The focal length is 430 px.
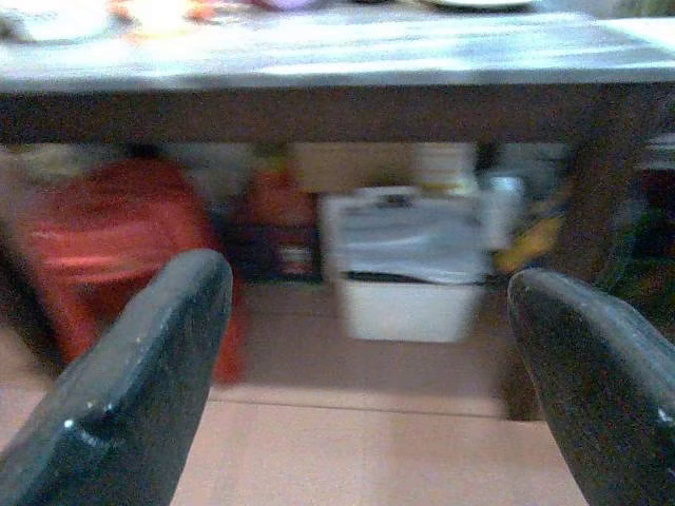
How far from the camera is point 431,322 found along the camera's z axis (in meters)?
0.985

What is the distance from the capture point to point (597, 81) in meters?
0.461

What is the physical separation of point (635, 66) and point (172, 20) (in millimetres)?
637

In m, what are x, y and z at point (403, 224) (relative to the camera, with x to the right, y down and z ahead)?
(0.144, -0.060, 0.987)

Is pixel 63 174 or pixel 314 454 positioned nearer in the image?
pixel 314 454

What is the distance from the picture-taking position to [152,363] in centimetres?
6.2

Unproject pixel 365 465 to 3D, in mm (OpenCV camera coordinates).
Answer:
(48, 416, 824)

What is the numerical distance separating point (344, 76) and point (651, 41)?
0.408 metres

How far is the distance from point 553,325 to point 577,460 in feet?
0.079

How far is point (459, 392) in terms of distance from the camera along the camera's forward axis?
3.044 feet

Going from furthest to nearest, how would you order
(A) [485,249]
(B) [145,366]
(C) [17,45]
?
(A) [485,249], (C) [17,45], (B) [145,366]

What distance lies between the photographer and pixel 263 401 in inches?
36.65

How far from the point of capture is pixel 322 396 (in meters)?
0.934

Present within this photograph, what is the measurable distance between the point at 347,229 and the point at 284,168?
239 millimetres

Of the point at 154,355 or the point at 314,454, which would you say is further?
the point at 314,454

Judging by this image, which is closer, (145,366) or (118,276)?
(145,366)

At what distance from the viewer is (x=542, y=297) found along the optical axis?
88mm

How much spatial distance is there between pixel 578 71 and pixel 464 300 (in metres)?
0.560

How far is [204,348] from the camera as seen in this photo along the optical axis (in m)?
0.082

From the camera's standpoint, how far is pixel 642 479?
6.1 cm

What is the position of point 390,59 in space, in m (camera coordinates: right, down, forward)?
(0.058, -0.220, 0.494)

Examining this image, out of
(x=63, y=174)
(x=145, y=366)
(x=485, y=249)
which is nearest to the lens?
(x=145, y=366)

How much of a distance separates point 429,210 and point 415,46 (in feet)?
1.692
